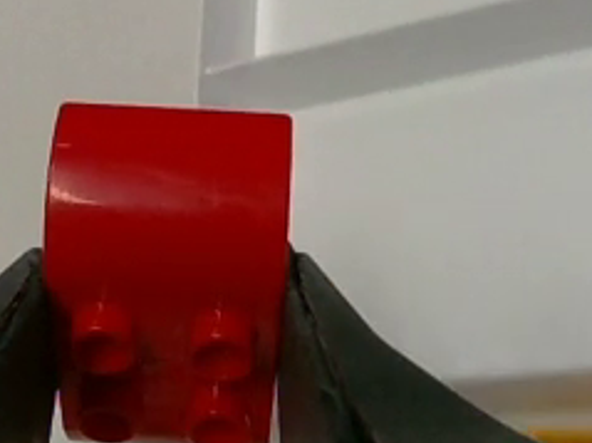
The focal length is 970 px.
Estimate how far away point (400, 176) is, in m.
0.288
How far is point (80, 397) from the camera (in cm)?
13.5
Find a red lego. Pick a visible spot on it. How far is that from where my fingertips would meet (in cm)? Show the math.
Where the fingertips would meet: at (170, 276), depth ≈ 14.9 cm
Red lego: at (164, 196), depth ≈ 12.3 cm
Forward = object depth − fingertip depth = 12.3 − 14.9 = -2.6 cm
Right of the fingertips ≈ 0.0 cm
Down from the fingertips ≈ -1.3 cm
Distance = √(forward² + right² + down²) = √((-2.6)² + 0.0² + (-1.3)²) = 2.9 cm
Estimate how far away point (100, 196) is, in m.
0.123
